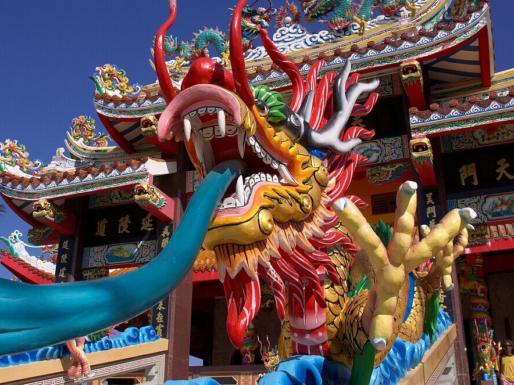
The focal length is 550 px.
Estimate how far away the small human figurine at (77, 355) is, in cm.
492.2
